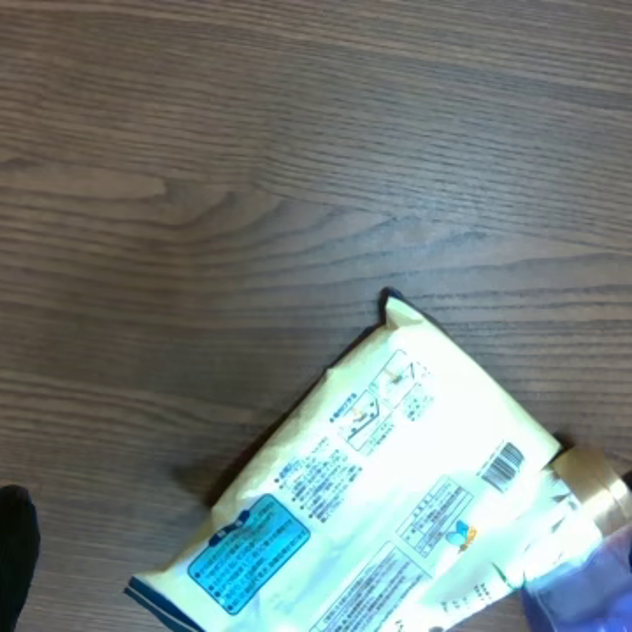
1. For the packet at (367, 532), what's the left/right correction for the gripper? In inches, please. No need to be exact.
1 right
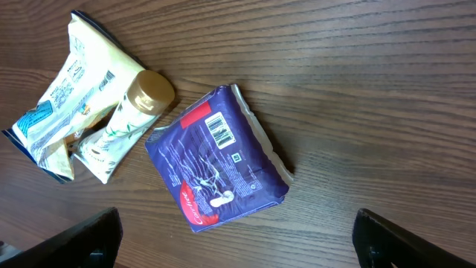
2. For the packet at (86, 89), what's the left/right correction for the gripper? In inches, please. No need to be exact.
8 left
